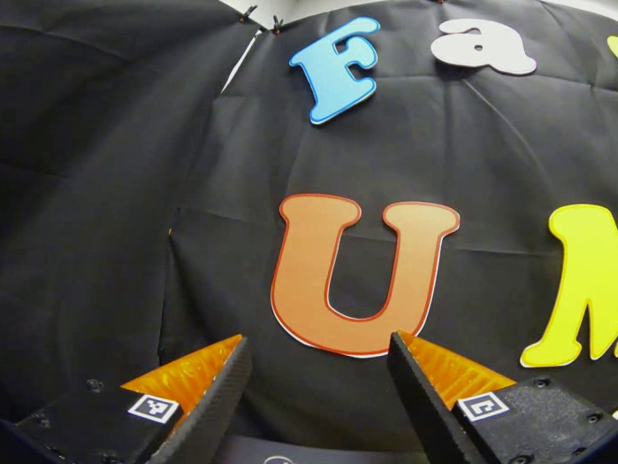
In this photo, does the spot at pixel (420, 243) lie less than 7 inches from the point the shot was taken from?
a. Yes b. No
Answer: b.
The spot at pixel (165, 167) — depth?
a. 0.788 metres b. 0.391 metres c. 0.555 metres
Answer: c.
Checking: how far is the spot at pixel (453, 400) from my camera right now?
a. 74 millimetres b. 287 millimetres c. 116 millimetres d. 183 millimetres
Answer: a.
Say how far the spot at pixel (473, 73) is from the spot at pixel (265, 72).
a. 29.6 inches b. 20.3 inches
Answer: b.
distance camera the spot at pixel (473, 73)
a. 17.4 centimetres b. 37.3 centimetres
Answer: b.
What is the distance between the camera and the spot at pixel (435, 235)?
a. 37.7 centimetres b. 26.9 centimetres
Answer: a.
